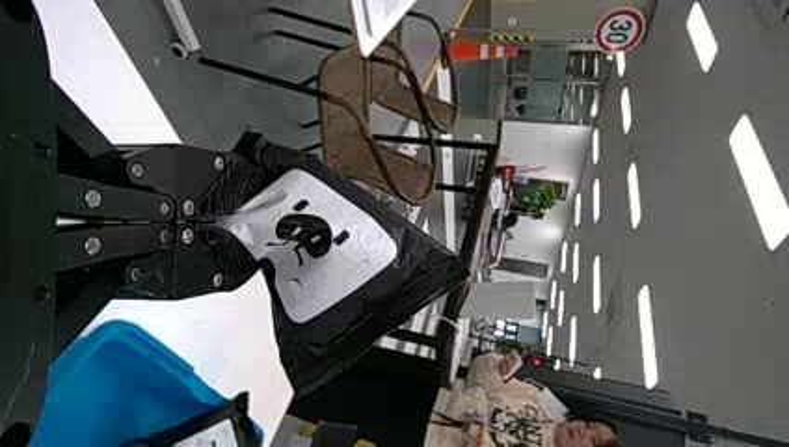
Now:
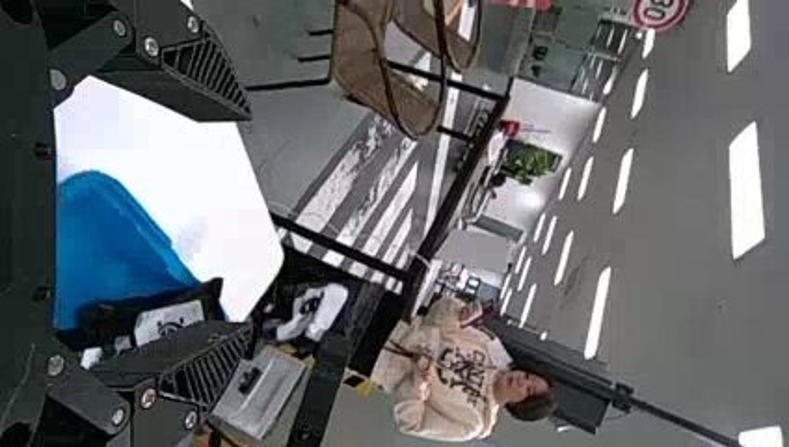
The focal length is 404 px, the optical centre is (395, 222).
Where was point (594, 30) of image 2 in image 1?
[567, 62]
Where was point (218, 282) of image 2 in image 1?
[244, 396]
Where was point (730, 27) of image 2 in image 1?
[692, 35]
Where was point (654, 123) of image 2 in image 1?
[648, 133]
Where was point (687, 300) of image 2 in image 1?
[737, 304]
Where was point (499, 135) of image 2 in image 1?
[498, 181]
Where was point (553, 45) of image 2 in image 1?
[531, 84]
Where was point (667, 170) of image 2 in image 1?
[674, 176]
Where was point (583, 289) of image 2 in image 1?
[625, 313]
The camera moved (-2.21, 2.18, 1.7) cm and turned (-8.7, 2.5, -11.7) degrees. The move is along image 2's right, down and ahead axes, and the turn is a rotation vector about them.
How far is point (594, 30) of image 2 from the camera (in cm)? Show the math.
Same point in image 1: (567, 62)
Lens distortion: small
With the camera's turn undone = (567, 62) rotated by (8.7, -2.5, 11.7) degrees = (594, 30)
Disparity in x = 594 - 594 = 0 px, too small to triangulate
Estimated depth ≈ 877.8 cm
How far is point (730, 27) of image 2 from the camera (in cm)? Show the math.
Same point in image 1: (692, 35)
Lens distortion: small
With the camera's turn undone = (692, 35) rotated by (8.7, -2.5, 11.7) degrees = (725, 31)
Disparity in x = 725 - 730 = -5 px, too small to triangulate
Estimated depth ≈ 438.0 cm
